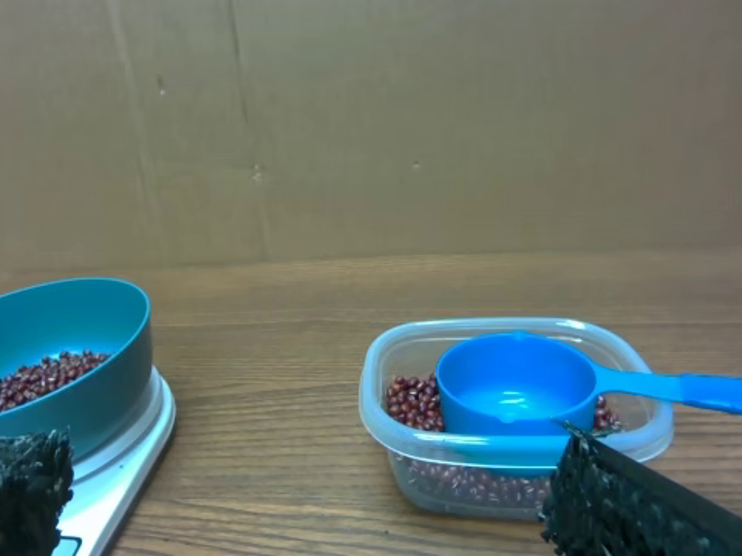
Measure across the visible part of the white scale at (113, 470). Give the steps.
True span ≈ 3.7 cm
Opposite edges: (90, 453), (142, 483)
Span in pixels = √((142 − 90)² + (483 − 453)²) = 60 px
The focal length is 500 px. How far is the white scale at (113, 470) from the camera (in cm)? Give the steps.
Distance = focal length × true span / span in pixels = 500 × 3.7 / 60 = 30.8 cm
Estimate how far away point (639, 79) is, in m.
0.51
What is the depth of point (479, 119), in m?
0.55
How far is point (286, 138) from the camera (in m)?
0.59
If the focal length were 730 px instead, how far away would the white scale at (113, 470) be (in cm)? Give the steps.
Distance = focal length × true span / span in pixels = 730 × 3.7 / 60 = 45.0 cm
